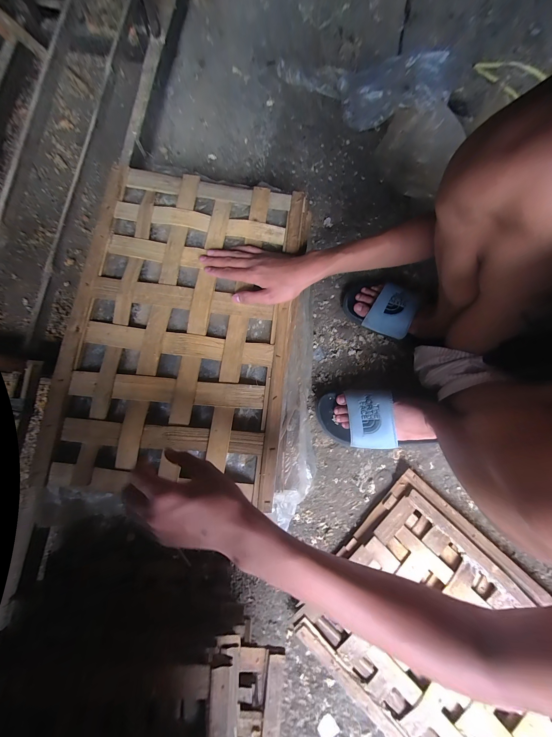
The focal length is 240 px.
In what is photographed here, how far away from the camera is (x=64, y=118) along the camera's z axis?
704 mm

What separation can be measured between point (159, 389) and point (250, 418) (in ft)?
0.478

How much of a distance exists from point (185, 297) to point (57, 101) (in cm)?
88.0

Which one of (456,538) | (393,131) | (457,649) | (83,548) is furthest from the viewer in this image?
(393,131)

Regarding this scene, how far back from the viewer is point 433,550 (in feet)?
1.471

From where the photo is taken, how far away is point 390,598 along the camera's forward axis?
20.9cm

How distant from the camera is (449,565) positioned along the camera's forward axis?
17.60 inches

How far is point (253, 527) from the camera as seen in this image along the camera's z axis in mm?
233

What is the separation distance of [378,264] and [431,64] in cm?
59.4

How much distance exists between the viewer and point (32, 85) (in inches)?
28.00

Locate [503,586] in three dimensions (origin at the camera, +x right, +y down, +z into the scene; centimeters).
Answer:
(41.5, 39.6, 44.0)

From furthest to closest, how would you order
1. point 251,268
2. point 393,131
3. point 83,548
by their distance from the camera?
1. point 393,131
2. point 83,548
3. point 251,268

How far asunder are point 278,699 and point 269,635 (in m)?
0.123

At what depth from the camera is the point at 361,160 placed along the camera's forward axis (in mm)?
622

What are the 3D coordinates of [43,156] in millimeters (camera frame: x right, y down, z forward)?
(-621, -566, 645)

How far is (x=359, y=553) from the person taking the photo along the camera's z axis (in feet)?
1.454

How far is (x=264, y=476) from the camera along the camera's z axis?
350 mm

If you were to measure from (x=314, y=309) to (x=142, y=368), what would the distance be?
375 millimetres

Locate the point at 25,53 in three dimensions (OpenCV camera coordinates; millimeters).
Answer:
(-725, -913, 700)

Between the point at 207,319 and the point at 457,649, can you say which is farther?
the point at 207,319

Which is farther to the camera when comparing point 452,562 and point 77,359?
point 452,562

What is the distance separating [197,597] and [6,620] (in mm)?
287

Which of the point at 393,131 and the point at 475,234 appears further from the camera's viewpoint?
the point at 393,131
